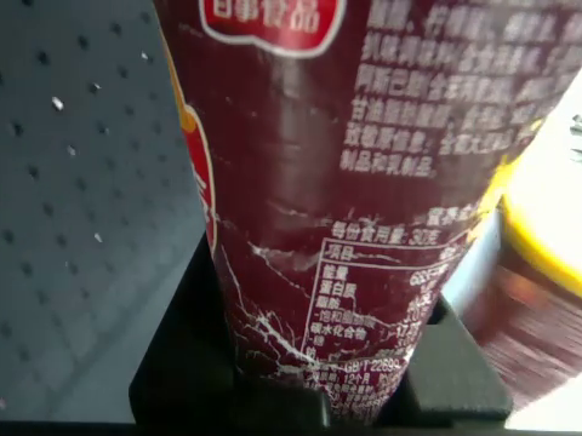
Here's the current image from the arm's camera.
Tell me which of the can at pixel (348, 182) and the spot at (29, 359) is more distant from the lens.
the spot at (29, 359)
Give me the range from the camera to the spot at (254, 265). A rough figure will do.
about 60mm
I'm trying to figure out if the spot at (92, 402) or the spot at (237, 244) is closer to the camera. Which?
the spot at (237, 244)
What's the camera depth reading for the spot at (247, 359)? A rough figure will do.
about 72mm
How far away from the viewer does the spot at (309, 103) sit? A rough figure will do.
about 45mm
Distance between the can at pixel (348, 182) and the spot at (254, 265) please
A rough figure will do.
about 20mm
